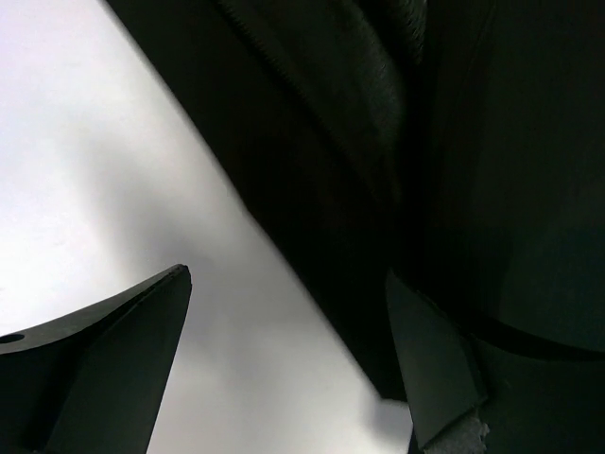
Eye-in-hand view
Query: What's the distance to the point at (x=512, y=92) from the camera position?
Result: 5.2 in
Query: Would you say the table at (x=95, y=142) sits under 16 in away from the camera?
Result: Yes
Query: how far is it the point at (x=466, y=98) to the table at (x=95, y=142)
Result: 6.3 in
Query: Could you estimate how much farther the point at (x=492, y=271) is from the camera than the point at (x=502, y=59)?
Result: 0.8 in
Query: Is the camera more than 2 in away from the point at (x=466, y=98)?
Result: Yes
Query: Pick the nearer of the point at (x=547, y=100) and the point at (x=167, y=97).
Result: The point at (x=547, y=100)
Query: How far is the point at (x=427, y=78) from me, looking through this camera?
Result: 5.9 in
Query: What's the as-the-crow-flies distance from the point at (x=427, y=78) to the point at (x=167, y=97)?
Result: 4.3 in
